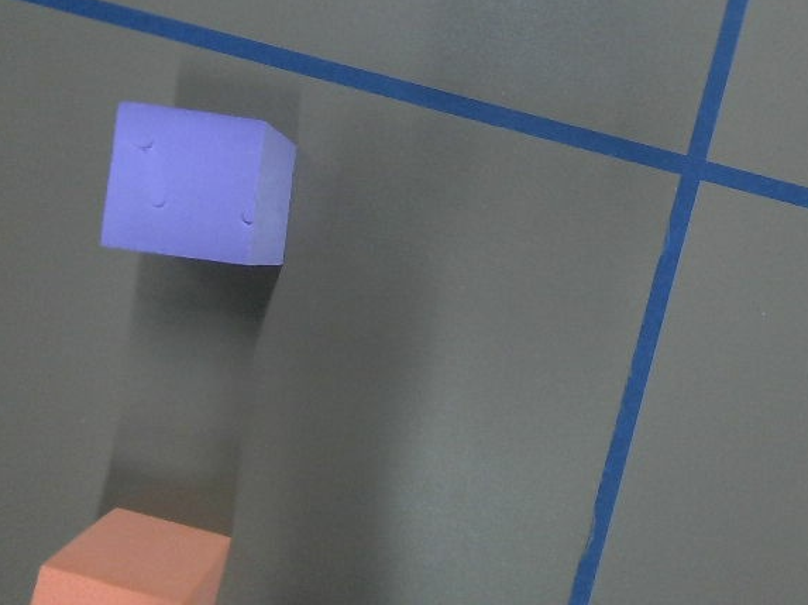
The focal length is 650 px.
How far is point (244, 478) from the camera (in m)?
0.33
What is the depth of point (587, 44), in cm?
33.0
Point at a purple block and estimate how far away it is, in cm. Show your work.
Location: (199, 188)
Edge pixels: (110, 173), (289, 196)
Span in pixels = √((289 - 110)² + (196 - 173)²) = 180 px
Real span ≈ 7.8 cm
Depth = focal length × real span / span in pixels = 650 × 7.8 / 180 = 28.2 cm
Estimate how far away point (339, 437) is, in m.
0.33
